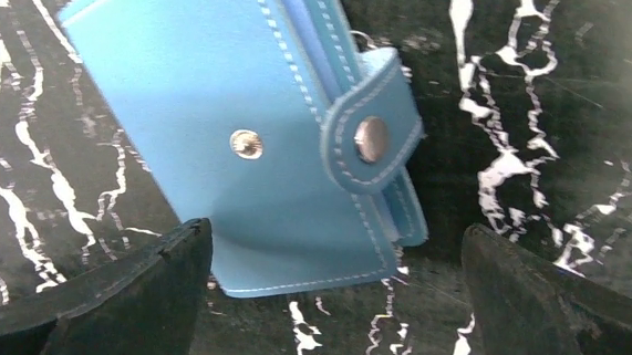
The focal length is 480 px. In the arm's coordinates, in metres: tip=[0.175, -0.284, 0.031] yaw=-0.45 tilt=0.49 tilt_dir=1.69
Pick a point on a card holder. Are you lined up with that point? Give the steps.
Card holder: pixel (247, 117)
Spot straight below the gripper: (334, 233)
Error right in the picture ≈ -0.021 m
Error up in the picture ≈ 0.040 m
Picture right, in the arm's axes = (cos(yaw), sin(yaw)) = (cos(-0.45), sin(-0.45)) = (0.900, -0.435)
Picture up, in the arm's axes = (-sin(yaw), cos(yaw)) = (0.435, 0.900)
Move = error right * picture right + error up * picture up = -0.021 * (0.900, -0.435) + 0.040 * (0.435, 0.900) = (-0.002, 0.045) m
Target = tip + move = (0.175, -0.284) + (-0.002, 0.045) = (0.173, -0.239) m
Length of the move = sqrt((-0.002)^2 + 0.045^2) = 0.045 m
Lined up (within 0.02 m)? 0.045 >= 0.02, so no
